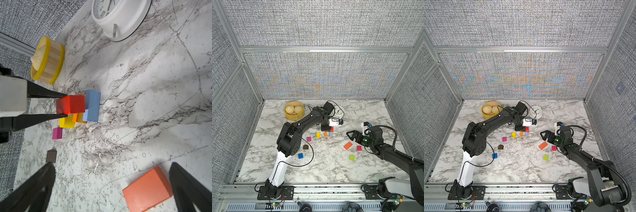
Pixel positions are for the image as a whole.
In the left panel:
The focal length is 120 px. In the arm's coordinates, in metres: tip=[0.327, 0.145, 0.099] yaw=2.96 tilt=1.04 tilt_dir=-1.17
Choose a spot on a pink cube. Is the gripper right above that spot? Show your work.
Pink cube: at (57, 132)
Spot straight below the gripper: (156, 160)
Offset right in the image ~ -0.272 m
Offset up in the image ~ 0.050 m
Image right, in the arm's axes = (cos(yaw), sin(yaw)) = (cos(2.96), sin(2.96)) = (-0.984, 0.181)
Image up, in the arm's axes = (-sin(yaw), cos(yaw)) = (-0.181, -0.984)
Move = offset right * image right + offset up * image up = -0.272 * (-0.984, 0.181) + 0.050 * (-0.181, -0.984) = (0.259, -0.098) m
New position = tip + move = (0.327, 0.145) + (0.259, -0.098) = (0.586, 0.047) m
Distance to move = sqrt(0.259**2 + (-0.098)**2) = 0.277 m
Lined up (within 0.02 m)? 0.277 >= 0.02, so no
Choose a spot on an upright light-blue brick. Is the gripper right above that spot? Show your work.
Upright light-blue brick: at (91, 106)
Spot straight below the gripper: (156, 160)
Offset right in the image ~ -0.110 m
Offset up in the image ~ 0.086 m
Image right, in the arm's axes = (cos(yaw), sin(yaw)) = (cos(2.96), sin(2.96)) = (-0.984, 0.181)
Image up, in the arm's axes = (-sin(yaw), cos(yaw)) = (-0.181, -0.984)
Move = offset right * image right + offset up * image up = -0.110 * (-0.984, 0.181) + 0.086 * (-0.181, -0.984) = (0.093, -0.105) m
New position = tip + move = (0.327, 0.145) + (0.093, -0.105) = (0.420, 0.040) m
Distance to move = sqrt(0.093**2 + (-0.105)**2) = 0.140 m
Lined up (within 0.02 m)? 0.140 >= 0.02, so no
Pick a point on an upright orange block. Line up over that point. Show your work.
Upright orange block: at (78, 118)
Spot straight below the gripper: (156, 160)
Offset right in the image ~ -0.153 m
Offset up in the image ~ 0.070 m
Image right, in the arm's axes = (cos(yaw), sin(yaw)) = (cos(2.96), sin(2.96)) = (-0.984, 0.181)
Image up, in the arm's axes = (-sin(yaw), cos(yaw)) = (-0.181, -0.984)
Move = offset right * image right + offset up * image up = -0.153 * (-0.984, 0.181) + 0.070 * (-0.181, -0.984) = (0.138, -0.097) m
New position = tip + move = (0.327, 0.145) + (0.138, -0.097) = (0.465, 0.048) m
Distance to move = sqrt(0.138**2 + (-0.097)**2) = 0.169 m
Lined up to begin with (within 0.02 m)? 0.169 >= 0.02, so no
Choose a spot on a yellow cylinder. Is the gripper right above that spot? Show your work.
Yellow cylinder: at (67, 122)
Spot straight below the gripper: (156, 160)
Offset right in the image ~ -0.204 m
Offset up in the image ~ 0.068 m
Image right, in the arm's axes = (cos(yaw), sin(yaw)) = (cos(2.96), sin(2.96)) = (-0.984, 0.181)
Image up, in the arm's axes = (-sin(yaw), cos(yaw)) = (-0.181, -0.984)
Move = offset right * image right + offset up * image up = -0.204 * (-0.984, 0.181) + 0.068 * (-0.181, -0.984) = (0.188, -0.104) m
New position = tip + move = (0.327, 0.145) + (0.188, -0.104) = (0.515, 0.041) m
Distance to move = sqrt(0.188**2 + (-0.104)**2) = 0.215 m
Lined up (within 0.02 m)? 0.215 >= 0.02, so no
